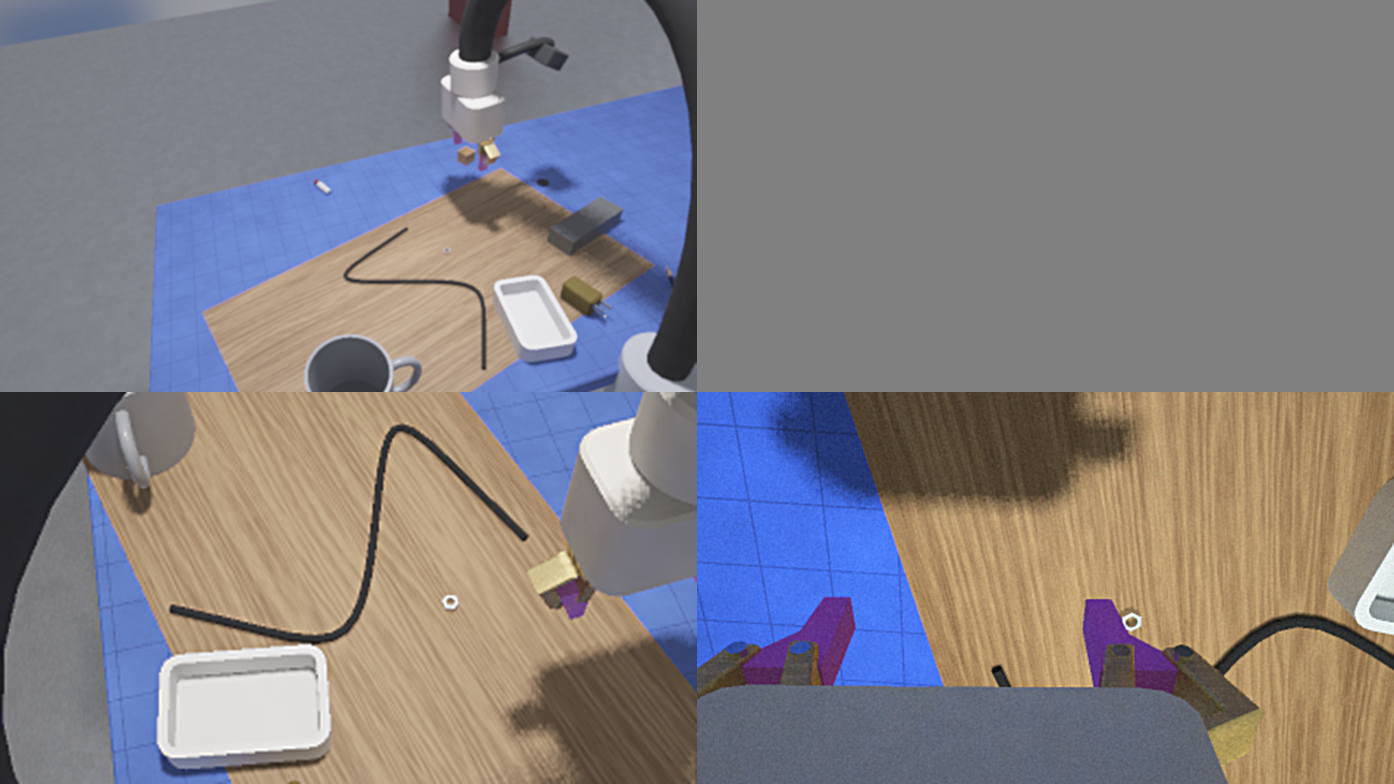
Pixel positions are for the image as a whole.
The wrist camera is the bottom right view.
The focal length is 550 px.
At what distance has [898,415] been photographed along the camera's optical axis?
0.234m

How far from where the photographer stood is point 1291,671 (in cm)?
31.1

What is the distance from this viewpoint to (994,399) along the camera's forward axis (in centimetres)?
23.2

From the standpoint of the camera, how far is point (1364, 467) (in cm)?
25.4

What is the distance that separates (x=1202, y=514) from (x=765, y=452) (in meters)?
0.204

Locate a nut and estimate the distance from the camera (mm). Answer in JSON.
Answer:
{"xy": [1135, 623], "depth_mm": 289}

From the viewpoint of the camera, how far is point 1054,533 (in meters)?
0.265

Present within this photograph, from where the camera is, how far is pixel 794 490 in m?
0.249

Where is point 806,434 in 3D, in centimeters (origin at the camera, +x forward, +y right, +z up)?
(23.7, -10.7, 6.8)

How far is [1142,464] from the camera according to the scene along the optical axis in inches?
9.81

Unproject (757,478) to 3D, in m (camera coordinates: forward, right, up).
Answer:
(0.246, -0.134, 0.051)

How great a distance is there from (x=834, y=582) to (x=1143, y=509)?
6.25 inches

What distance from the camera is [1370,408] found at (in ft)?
0.789

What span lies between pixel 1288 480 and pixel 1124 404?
0.085m
